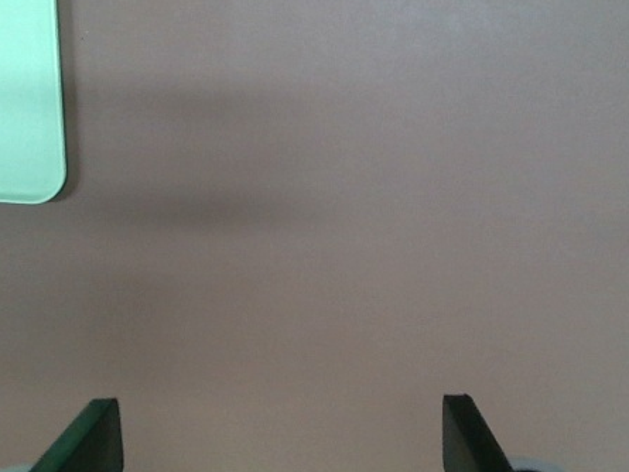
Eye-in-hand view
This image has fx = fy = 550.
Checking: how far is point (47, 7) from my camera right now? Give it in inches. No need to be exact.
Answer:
It's roughly 18 in from the lens.
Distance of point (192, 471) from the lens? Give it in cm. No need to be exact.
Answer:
64 cm or so.
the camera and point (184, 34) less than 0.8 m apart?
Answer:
yes
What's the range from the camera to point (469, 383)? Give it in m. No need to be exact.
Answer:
0.60 m from the camera.
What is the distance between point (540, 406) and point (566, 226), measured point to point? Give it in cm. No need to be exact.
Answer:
I'd say 21 cm.
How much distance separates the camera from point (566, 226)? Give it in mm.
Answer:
Close to 541 mm.
